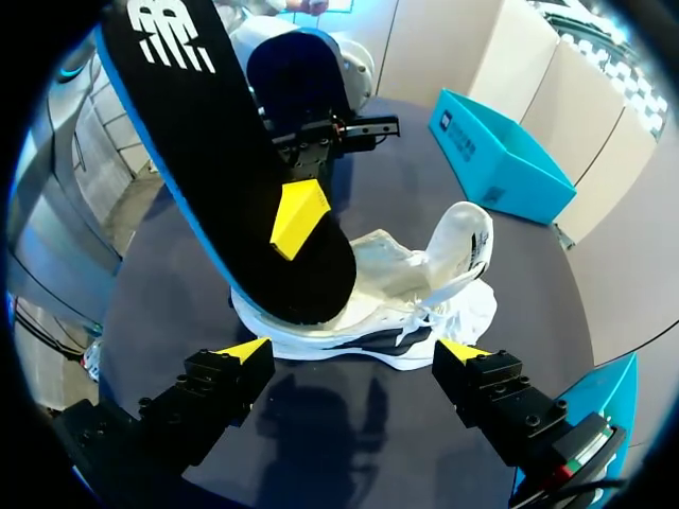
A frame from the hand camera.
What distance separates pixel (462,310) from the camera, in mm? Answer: ~192 mm
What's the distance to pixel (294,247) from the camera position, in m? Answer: ~0.112 m
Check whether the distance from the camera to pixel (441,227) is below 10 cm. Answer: no
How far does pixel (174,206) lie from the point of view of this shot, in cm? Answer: ~29.9 cm
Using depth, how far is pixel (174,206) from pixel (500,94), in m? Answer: ~1.996 m
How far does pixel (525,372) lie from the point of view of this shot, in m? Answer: ~0.235 m
